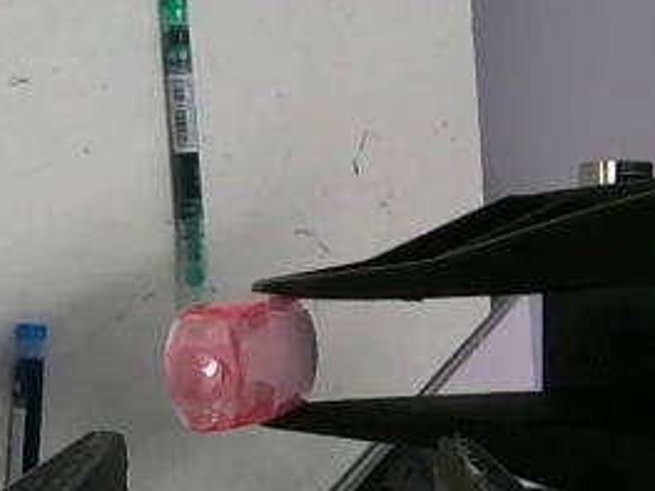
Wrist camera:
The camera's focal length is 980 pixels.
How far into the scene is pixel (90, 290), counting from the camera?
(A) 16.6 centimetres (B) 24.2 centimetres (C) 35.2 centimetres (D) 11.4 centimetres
C
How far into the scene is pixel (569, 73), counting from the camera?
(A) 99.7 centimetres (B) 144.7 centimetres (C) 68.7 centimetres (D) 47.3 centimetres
C
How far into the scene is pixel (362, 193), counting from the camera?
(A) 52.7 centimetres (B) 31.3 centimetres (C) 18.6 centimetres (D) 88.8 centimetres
A
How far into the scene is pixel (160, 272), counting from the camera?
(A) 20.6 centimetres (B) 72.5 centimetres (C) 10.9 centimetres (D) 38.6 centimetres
D
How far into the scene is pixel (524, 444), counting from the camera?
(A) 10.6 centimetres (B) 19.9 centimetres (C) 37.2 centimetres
B
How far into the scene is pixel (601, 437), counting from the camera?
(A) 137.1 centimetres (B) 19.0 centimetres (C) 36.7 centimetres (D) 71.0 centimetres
B
